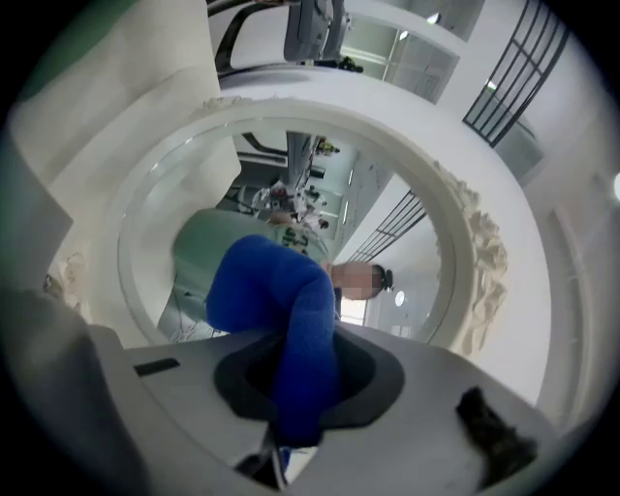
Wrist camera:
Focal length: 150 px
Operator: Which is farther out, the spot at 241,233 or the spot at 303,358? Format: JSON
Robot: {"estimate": "spot at 241,233"}
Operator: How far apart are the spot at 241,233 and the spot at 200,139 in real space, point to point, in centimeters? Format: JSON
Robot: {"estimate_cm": 36.9}
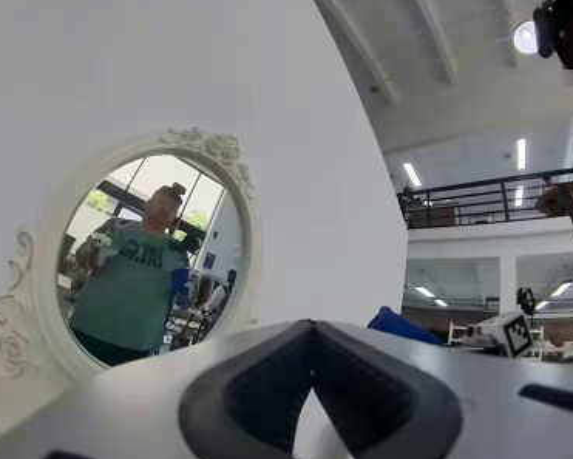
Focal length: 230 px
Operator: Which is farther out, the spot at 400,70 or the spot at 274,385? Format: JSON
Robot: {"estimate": "spot at 400,70"}
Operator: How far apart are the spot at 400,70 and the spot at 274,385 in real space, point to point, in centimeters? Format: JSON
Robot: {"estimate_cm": 558.0}
